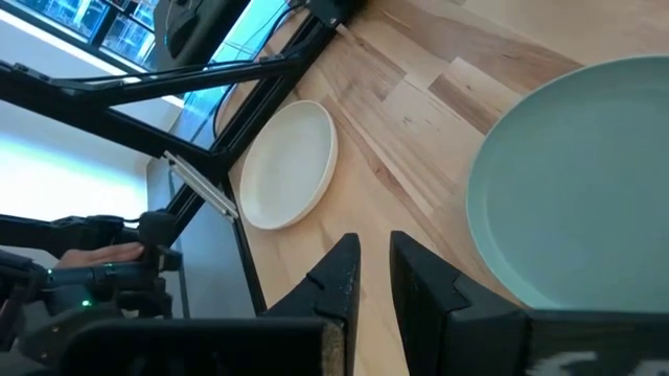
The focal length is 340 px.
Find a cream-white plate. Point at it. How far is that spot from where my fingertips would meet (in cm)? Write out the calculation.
Where the fingertips would meet: at (372, 246), depth ≈ 10.9 cm
Cream-white plate: at (291, 158), depth ≈ 49.1 cm
Forward = object depth - fingertip depth = 49.1 - 10.9 = 38.2 cm
Right of the fingertips ≈ -8.1 cm
Down from the fingertips ≈ -6.3 cm
Straight-line distance = √(forward² + right² + down²) = √(38.2² + (-8.1)² + (-6.3)²) = 39.6 cm
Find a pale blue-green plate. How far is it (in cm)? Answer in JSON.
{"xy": [568, 191], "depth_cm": 24.7}
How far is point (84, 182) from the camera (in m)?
2.851
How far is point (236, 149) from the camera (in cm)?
59.2
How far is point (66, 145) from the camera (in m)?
2.871
